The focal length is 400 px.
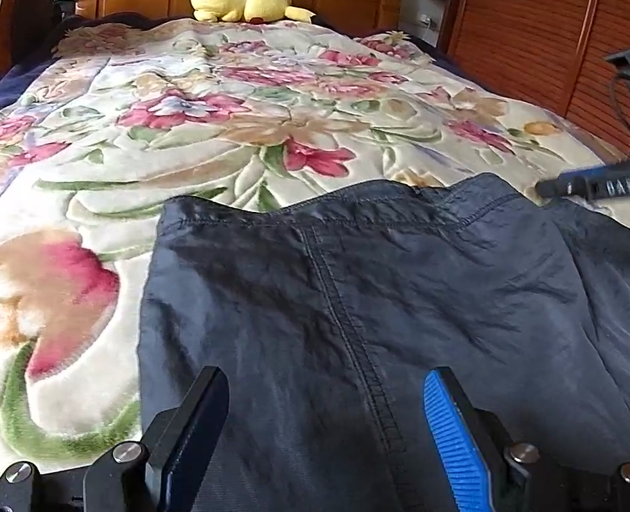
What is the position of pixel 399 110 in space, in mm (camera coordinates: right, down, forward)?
(143, -252, 644)

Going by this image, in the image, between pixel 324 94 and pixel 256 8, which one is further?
pixel 256 8

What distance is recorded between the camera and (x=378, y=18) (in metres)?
1.475

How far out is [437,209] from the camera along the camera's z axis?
0.320 m

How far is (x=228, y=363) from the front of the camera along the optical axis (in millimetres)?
157

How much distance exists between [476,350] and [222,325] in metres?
0.126

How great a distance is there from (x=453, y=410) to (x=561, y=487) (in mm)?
36

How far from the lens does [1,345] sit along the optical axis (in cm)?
18.0

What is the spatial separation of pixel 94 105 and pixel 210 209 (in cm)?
46.2

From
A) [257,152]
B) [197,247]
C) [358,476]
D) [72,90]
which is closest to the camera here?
[358,476]

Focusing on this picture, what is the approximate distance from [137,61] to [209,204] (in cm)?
80.5

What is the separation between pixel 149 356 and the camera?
15.7cm

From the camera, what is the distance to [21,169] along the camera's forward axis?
354 millimetres

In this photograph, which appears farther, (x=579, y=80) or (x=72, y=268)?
(x=579, y=80)

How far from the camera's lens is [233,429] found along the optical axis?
0.432ft

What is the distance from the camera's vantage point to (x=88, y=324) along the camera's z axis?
0.678 ft

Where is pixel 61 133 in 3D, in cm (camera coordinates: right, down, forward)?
(-34.9, -17.3, 44.9)
